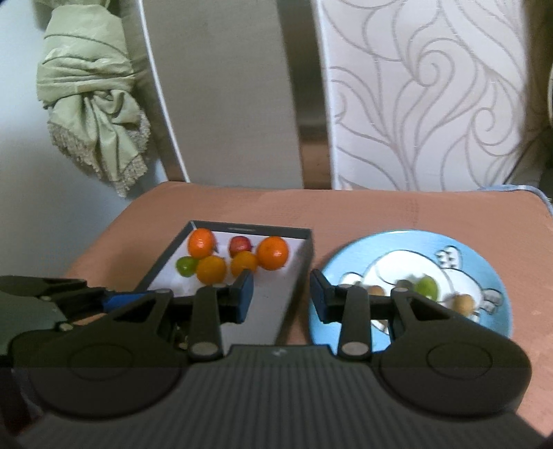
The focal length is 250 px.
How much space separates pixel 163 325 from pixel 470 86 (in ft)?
1.782

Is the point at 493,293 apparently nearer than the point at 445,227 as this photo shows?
Yes

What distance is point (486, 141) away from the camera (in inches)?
15.04

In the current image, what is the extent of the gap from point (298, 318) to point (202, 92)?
1.403ft

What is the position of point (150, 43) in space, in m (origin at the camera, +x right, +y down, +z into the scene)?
(-0.268, -0.348, 0.393)

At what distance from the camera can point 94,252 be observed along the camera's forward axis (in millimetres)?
387

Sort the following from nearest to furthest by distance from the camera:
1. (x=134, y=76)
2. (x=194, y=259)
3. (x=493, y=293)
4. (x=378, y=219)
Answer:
(x=493, y=293) < (x=194, y=259) < (x=378, y=219) < (x=134, y=76)

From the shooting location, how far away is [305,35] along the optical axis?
0.327 m

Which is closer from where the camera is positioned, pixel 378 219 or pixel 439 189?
pixel 378 219

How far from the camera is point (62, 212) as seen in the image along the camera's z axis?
0.461m

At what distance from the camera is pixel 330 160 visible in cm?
44.8

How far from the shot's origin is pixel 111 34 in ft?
1.109

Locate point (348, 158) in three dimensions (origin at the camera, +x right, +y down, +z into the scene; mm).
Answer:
(139, -110, 506)

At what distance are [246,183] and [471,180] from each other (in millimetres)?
495

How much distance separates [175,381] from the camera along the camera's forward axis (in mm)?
43

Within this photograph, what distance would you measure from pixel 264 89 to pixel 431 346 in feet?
1.452

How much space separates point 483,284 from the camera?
0.203 metres

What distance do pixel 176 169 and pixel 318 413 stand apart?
1.991 ft

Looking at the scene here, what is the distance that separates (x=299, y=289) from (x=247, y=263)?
0.227ft

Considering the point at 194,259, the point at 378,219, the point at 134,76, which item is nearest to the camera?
the point at 194,259

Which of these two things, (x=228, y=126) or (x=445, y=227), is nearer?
(x=445, y=227)

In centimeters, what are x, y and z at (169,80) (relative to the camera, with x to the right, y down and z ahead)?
(-22.5, -27.0, 44.0)

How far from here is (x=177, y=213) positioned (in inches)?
17.64
